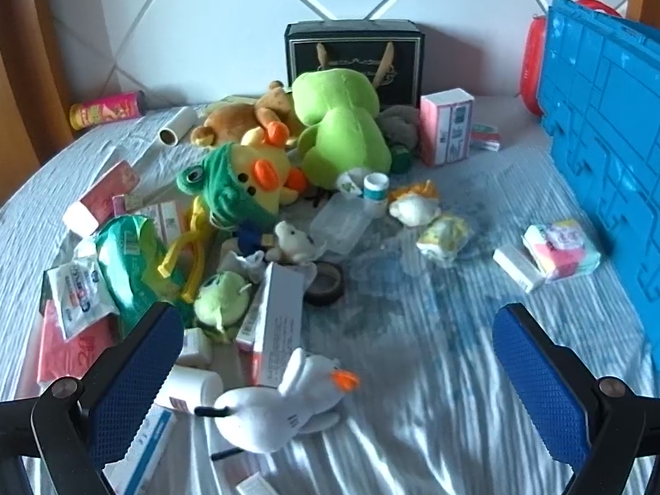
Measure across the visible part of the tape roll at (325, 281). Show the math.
Real size ≈ 5.5 cm
Opposite edges: (320, 307), (333, 263)
Apparent size = √((333 − 320)² + (307 − 263)²) = 46 px
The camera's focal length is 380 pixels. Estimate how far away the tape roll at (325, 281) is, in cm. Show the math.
Distance from the camera = focal length × real size ÷ apparent size = 380 × 5.5 ÷ 46 = 45.4 cm
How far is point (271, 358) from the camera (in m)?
0.334
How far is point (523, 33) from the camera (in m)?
0.819
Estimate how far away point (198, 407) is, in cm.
26.4
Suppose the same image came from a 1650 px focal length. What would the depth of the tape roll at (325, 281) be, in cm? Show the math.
Distance from the camera = focal length × real size ÷ apparent size = 1650 × 5.5 ÷ 46 = 197.3 cm
